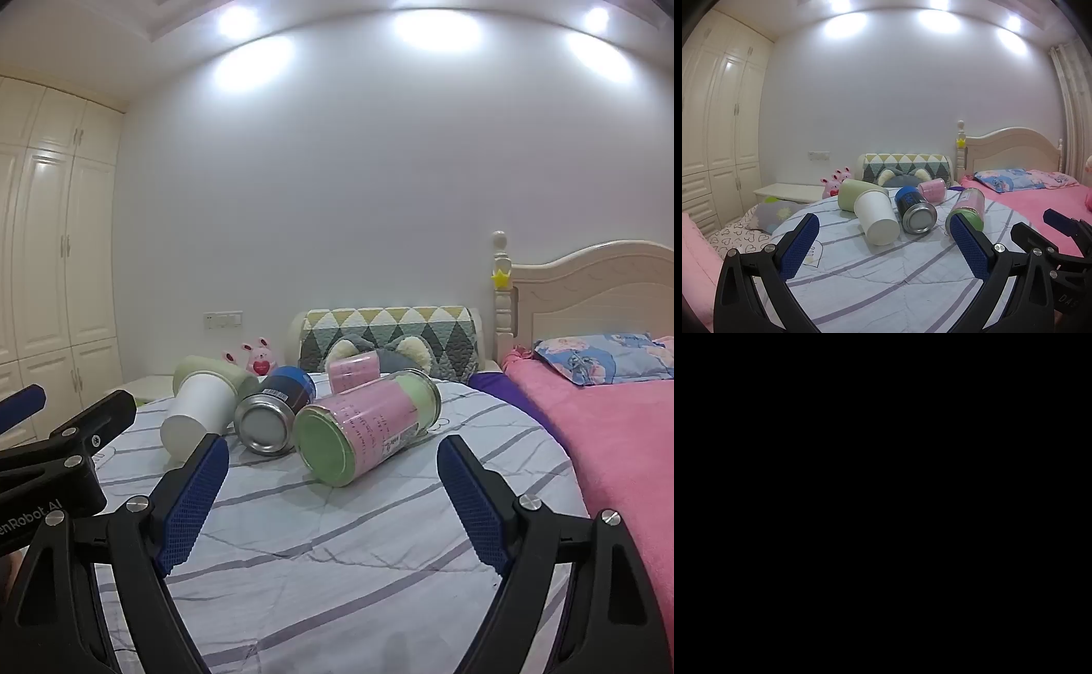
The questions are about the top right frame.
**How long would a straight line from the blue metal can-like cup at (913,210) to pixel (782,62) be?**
2198 mm

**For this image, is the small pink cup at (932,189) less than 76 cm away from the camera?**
yep

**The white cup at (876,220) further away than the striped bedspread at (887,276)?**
yep

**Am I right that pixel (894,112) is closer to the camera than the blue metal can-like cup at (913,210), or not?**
nope

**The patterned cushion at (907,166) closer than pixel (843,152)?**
yep

